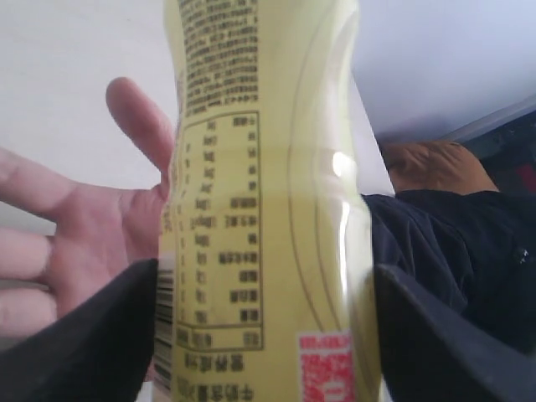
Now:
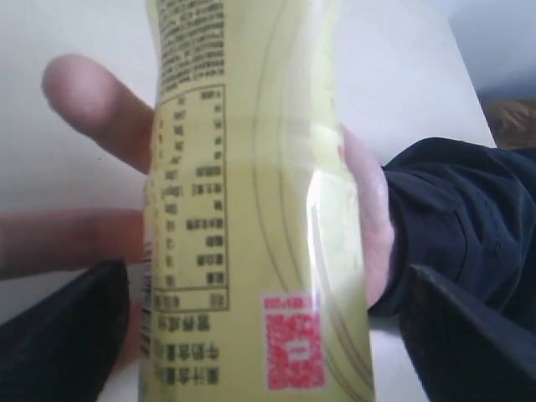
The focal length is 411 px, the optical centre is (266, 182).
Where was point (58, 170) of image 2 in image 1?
out of view
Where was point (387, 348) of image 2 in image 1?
hidden
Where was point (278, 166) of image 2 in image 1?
moved
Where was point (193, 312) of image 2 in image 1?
moved
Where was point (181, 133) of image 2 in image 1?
moved
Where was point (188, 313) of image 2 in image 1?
moved
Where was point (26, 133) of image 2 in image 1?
out of view
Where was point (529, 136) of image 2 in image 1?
[429, 175]
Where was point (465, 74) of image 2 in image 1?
[365, 122]
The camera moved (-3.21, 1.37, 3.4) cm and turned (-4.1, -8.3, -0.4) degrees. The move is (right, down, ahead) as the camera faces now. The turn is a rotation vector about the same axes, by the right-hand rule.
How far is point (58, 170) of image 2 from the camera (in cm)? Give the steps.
Same point in image 1: out of view, so can't triangulate
Depth ~ 17.9 cm
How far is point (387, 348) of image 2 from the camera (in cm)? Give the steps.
Same point in image 1: hidden, so can't triangulate
Depth ~ 28.1 cm
